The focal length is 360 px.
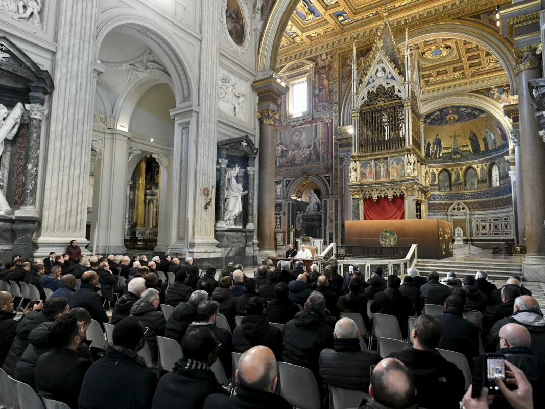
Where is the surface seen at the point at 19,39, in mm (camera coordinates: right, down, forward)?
(-5259, -3440, 7636)

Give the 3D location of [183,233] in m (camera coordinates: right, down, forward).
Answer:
(-2.74, 0.90, 11.13)

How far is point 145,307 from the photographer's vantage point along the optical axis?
336 cm

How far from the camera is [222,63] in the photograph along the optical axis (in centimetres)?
1287

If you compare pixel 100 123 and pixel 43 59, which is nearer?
pixel 43 59

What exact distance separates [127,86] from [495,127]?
21953mm

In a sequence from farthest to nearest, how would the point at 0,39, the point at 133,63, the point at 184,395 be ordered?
the point at 133,63, the point at 0,39, the point at 184,395

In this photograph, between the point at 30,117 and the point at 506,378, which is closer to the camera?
the point at 506,378

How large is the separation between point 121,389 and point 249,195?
1164 cm

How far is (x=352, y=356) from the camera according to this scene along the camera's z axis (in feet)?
7.29

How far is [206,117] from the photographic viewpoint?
38.4 feet

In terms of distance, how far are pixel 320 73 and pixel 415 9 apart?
553 centimetres

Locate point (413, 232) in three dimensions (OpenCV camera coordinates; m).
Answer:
(4.63, 0.92, 11.71)

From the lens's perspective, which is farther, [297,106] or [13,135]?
[297,106]

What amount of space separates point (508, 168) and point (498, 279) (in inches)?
598

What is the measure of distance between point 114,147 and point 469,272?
12.6m

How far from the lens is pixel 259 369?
1637 millimetres

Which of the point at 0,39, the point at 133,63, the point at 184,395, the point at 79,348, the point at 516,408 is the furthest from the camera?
the point at 133,63

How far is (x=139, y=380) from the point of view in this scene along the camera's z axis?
2000 mm

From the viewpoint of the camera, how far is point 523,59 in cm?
1010

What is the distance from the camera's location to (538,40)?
9.82 meters

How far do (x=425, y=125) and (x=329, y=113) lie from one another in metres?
9.30

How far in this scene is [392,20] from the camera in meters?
17.9
